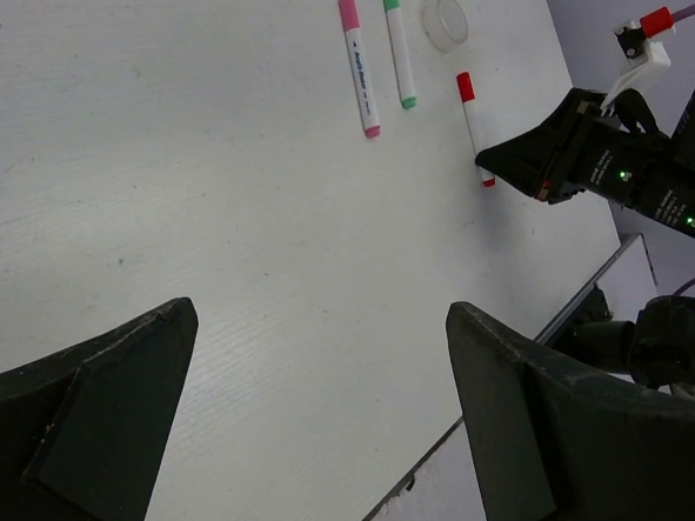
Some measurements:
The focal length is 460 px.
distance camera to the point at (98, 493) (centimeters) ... 9.1
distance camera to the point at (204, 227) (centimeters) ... 29.5
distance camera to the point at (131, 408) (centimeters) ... 10.5
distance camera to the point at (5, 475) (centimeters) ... 6.6
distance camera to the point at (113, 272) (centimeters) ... 25.8
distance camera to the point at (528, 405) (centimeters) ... 8.7
